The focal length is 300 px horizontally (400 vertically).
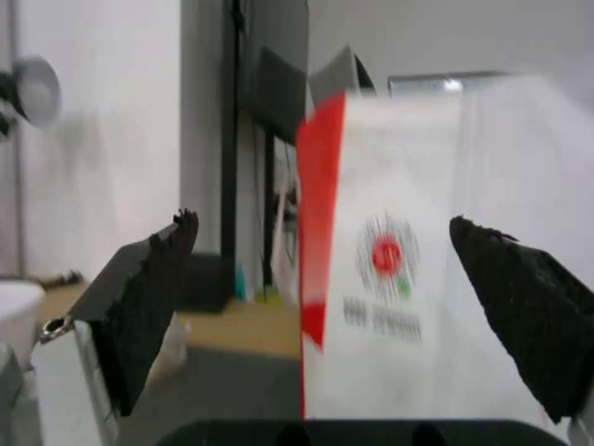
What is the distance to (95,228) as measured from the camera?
35.95 inches

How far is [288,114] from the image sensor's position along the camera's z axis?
4.128 ft

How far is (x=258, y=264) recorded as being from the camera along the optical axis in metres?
1.487

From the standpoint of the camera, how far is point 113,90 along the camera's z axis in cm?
88.2

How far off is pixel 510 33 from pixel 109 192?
3158mm

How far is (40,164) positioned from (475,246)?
120.6 centimetres

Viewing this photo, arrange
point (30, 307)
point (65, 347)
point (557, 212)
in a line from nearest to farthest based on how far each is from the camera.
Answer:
point (65, 347) < point (557, 212) < point (30, 307)

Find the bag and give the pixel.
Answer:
(396, 259)

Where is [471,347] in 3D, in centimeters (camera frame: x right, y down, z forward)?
(11.0, 5.9, 19.3)

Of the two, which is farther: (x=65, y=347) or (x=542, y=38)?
(x=542, y=38)

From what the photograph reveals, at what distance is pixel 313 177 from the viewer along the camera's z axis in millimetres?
256

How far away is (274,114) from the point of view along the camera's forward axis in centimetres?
106.1

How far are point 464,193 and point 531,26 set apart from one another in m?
3.257

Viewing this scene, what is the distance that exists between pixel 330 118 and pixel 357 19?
9.790 ft

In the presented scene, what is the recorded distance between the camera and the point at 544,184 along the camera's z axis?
178 millimetres

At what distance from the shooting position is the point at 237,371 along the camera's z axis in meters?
0.514

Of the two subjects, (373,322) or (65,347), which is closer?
(65,347)

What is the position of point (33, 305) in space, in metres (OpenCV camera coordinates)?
(-0.393, 0.090, 0.442)
